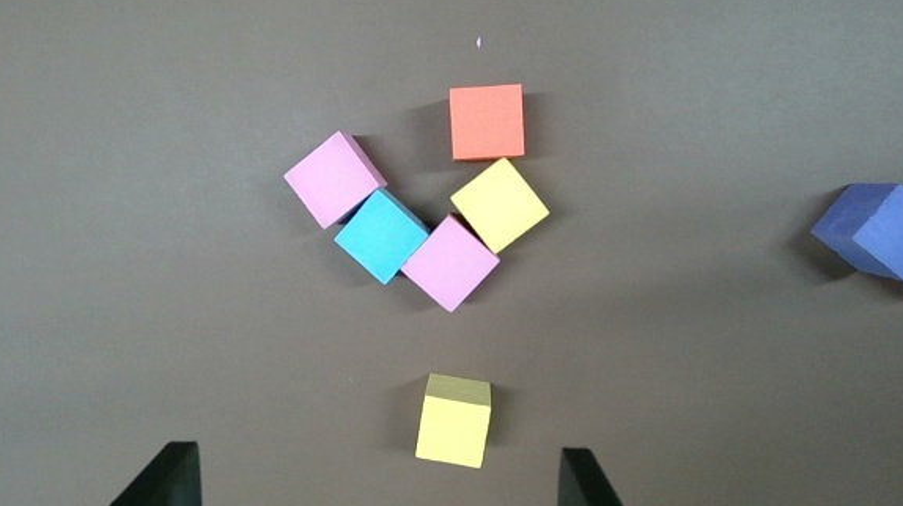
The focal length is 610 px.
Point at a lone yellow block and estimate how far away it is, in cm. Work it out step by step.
Position in the image: (453, 418)
Opposite edges: (448, 462), (461, 377)
Span in the image = √((461 − 448)² + (462 − 377)²) = 86 px
True span ≈ 8.1 cm
Depth = focal length × true span ÷ span in the image = 610 × 8.1 ÷ 86 = 57.5 cm
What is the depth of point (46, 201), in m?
0.61
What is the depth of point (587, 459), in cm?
14.1
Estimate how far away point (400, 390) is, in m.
0.61
